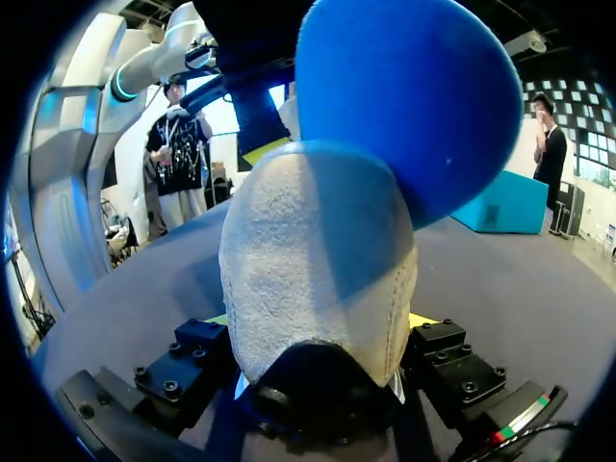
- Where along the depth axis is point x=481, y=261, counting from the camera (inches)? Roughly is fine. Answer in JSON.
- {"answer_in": 9}
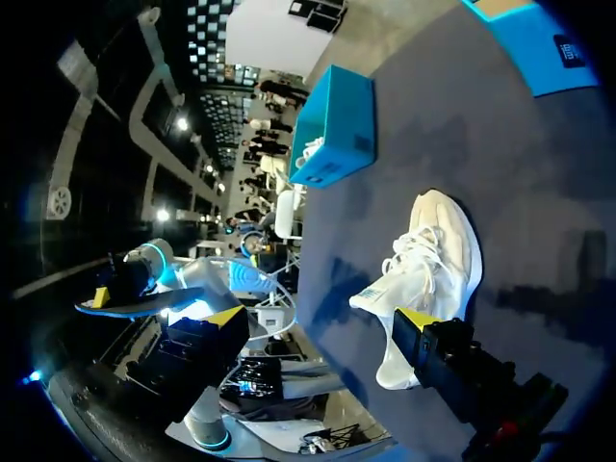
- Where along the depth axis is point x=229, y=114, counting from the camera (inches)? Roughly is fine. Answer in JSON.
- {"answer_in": 226}
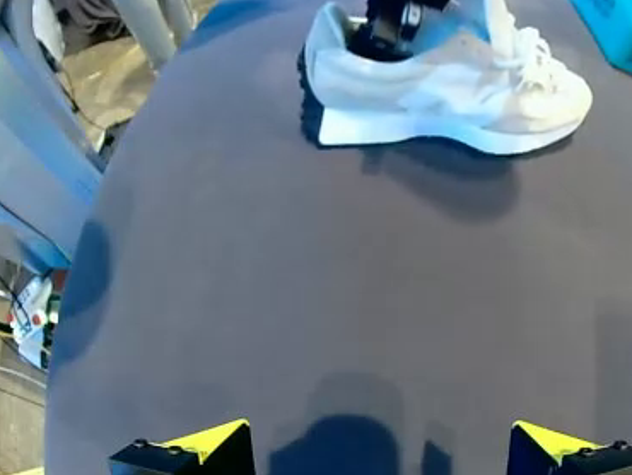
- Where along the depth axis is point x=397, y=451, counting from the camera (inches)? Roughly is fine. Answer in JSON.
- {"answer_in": 8}
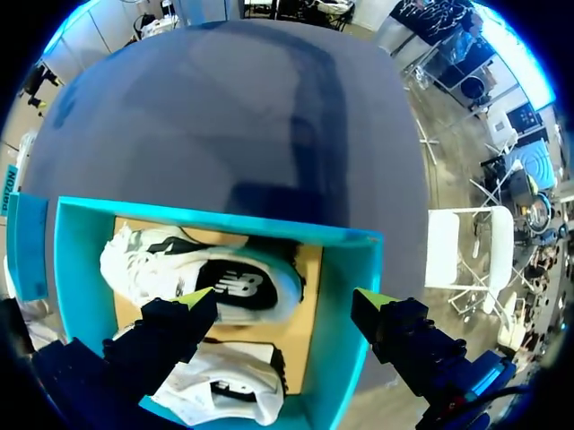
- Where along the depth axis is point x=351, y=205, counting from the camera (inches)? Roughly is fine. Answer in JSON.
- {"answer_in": 11}
